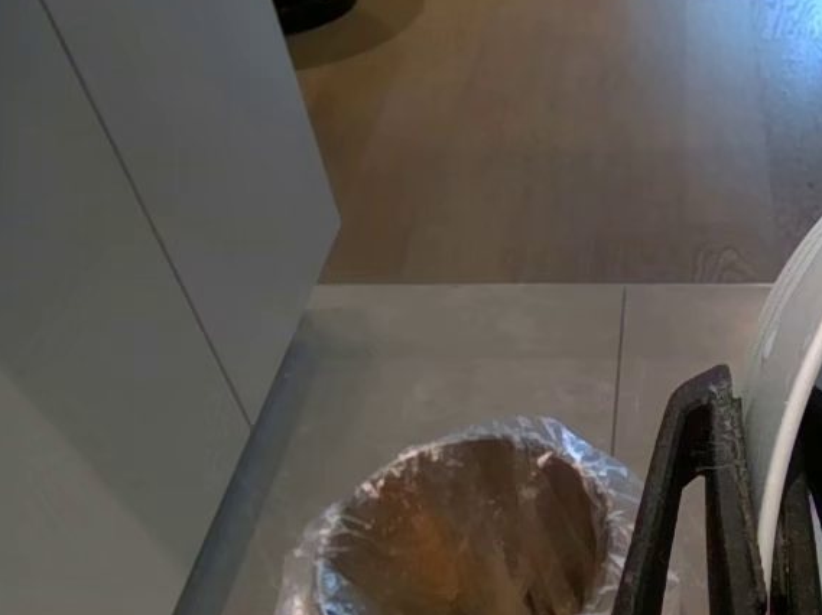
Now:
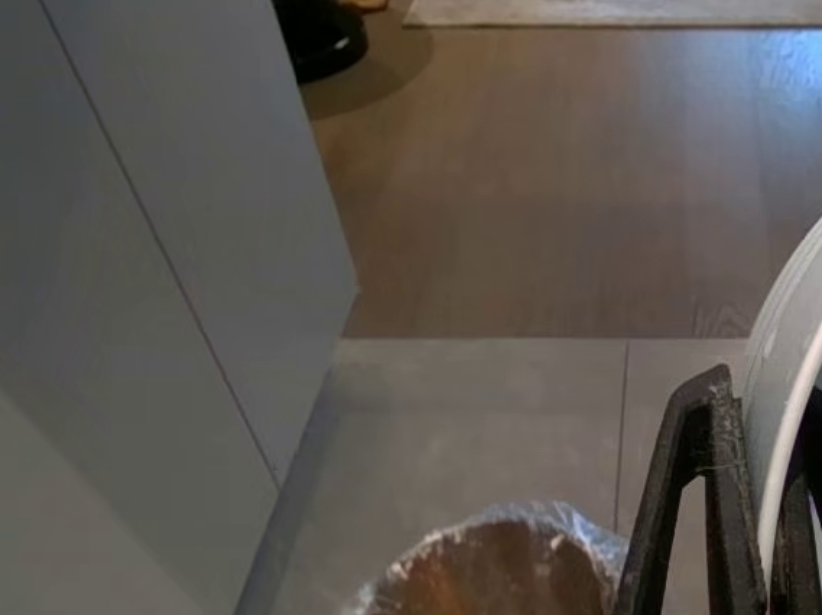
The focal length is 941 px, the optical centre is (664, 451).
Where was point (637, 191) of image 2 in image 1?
[635, 138]
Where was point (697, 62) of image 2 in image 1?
[697, 13]
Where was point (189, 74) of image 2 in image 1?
out of view
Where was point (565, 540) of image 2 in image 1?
[553, 457]
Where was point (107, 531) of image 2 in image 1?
[48, 447]
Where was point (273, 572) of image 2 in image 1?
[246, 519]
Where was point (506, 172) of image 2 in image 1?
[498, 119]
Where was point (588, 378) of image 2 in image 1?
[583, 323]
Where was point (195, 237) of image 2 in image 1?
[153, 140]
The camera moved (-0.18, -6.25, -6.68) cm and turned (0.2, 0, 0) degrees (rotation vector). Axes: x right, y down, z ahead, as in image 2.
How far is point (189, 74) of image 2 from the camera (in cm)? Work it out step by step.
In image 1: out of view, so can't triangulate
Estimated depth ≈ 81.2 cm
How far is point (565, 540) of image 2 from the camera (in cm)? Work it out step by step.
In image 1: (553, 457)
Lens distortion: small
Without the rotation = (553, 457) rotated by (-0.2, 0, 0) degrees = (553, 460)
Parallax in y = 460 - 540 = -80 px
Pixels from centre = 460 - 451 = 9 px
Depth = (focal length · move down - pixels from centre · move ahead) / parallax = (941 · (-6.25) - 9 · (-6.68)) / (-80) = (-5881.25 - (-60.12)) / (-80) = -5821.13 / (-80) = 72.8 cm
